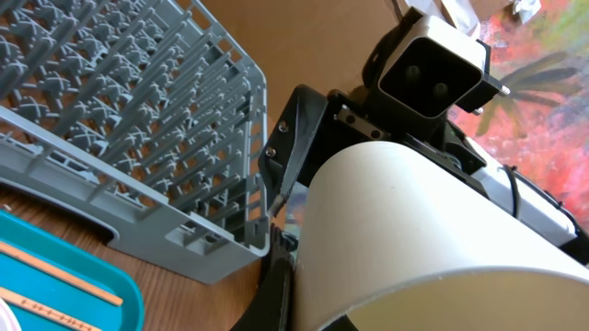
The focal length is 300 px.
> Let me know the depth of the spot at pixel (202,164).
It's about 42.0 cm away.
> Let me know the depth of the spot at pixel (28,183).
It's about 25.7 cm away.
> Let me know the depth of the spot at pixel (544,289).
It's about 7.6 cm away.
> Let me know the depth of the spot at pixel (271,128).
It's about 87.5 cm away.
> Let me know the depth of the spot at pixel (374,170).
It's about 9.9 cm away.
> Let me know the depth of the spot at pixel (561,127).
It's about 94.3 cm away.
